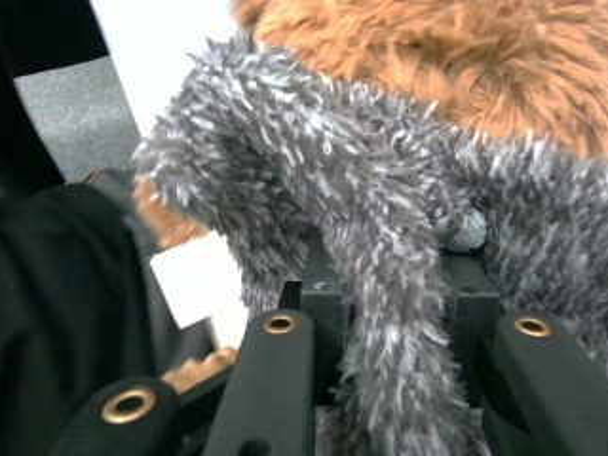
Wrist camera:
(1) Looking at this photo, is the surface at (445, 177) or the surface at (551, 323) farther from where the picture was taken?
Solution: surface at (445, 177)
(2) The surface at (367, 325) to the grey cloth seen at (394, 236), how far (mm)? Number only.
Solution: 16
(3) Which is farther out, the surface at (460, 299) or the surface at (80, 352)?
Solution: surface at (80, 352)
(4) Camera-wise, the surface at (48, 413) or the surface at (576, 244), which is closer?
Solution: surface at (576, 244)
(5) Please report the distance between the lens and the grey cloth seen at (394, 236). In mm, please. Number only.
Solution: 73
